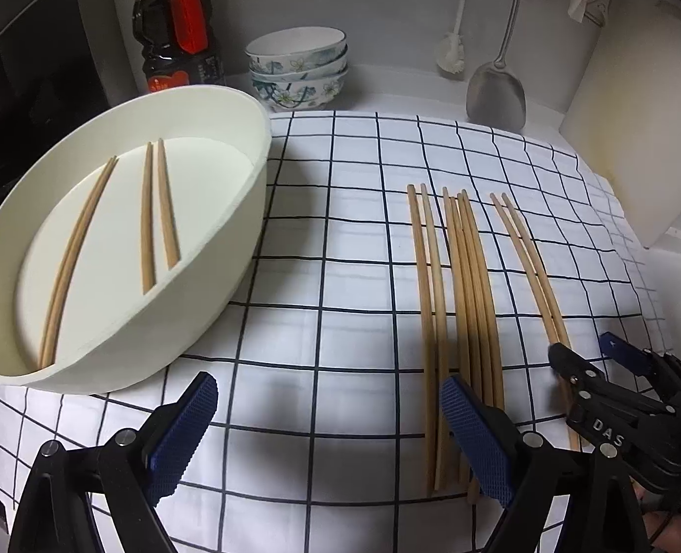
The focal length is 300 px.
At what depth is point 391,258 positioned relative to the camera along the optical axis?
21.6 centimetres

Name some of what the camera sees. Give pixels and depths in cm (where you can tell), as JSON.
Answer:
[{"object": "cream oval basin", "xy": [250, 220]}, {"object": "metal spatula", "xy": [498, 94], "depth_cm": 29.7}, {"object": "dark sauce bottle", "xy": [177, 31]}]

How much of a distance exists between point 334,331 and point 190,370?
0.09 meters

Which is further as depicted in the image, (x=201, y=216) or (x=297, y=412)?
(x=201, y=216)

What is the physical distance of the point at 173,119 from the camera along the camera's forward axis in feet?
0.81

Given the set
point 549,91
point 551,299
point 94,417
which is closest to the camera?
point 94,417

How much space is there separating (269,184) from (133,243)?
4.96 inches

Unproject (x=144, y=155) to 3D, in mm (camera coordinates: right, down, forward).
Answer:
(-201, -129, 249)

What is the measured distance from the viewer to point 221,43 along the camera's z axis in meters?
0.31

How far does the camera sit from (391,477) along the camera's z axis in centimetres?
13.5

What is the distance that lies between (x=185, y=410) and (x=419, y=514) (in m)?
0.13

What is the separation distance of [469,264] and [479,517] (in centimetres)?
17.6

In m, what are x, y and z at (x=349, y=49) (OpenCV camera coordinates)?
(0.015, -0.318, 0.336)

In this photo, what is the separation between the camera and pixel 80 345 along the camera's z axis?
14.0cm

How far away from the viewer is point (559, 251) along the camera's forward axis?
233 mm

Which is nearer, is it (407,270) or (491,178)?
(407,270)

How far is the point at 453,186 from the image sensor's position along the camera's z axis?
0.874ft

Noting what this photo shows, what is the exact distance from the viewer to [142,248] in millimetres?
179
